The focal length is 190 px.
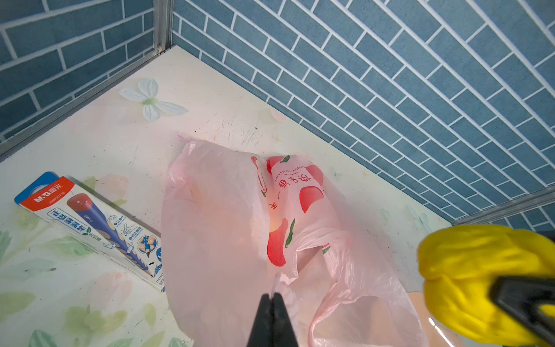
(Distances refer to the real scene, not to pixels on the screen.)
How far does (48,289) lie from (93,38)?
0.40m

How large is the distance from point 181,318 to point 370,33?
60.4 centimetres

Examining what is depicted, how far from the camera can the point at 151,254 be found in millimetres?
252

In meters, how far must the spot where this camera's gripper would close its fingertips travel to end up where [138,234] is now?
0.24

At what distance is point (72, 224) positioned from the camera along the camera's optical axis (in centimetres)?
22.9

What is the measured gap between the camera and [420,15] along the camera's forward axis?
1.296ft

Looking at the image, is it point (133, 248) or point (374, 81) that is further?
point (374, 81)

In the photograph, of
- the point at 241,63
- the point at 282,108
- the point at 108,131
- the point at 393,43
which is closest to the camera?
the point at 108,131

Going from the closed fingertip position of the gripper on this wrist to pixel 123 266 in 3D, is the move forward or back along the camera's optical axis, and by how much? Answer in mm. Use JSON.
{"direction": "forward", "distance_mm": 141}

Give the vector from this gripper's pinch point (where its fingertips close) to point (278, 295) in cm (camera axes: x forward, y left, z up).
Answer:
(-0.3, -0.3, 0.2)

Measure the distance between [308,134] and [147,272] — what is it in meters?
0.51

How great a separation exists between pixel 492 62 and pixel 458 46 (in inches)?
3.18

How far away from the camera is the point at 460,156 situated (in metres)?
0.59

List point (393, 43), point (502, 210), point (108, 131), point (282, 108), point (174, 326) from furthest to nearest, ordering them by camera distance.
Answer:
point (502, 210), point (282, 108), point (393, 43), point (108, 131), point (174, 326)

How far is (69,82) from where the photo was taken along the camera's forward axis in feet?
1.14

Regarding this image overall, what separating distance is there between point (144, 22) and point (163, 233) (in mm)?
477

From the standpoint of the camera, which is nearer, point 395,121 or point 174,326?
point 174,326

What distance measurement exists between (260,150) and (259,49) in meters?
0.26

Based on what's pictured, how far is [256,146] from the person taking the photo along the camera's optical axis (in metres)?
0.47

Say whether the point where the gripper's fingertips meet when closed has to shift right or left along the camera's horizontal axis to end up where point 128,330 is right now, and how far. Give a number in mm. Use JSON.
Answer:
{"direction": "left", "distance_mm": 162}

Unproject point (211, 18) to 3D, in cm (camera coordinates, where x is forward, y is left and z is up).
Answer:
(48.1, 14.9, 38.8)

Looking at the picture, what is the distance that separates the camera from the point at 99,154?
0.29 metres

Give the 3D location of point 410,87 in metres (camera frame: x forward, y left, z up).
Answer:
(0.490, -0.352, 0.232)

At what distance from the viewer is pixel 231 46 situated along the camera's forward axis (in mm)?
515

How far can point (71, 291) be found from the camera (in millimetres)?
213

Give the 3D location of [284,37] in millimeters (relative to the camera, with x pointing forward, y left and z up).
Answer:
(477, -31, 341)

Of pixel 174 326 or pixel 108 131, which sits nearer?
pixel 174 326
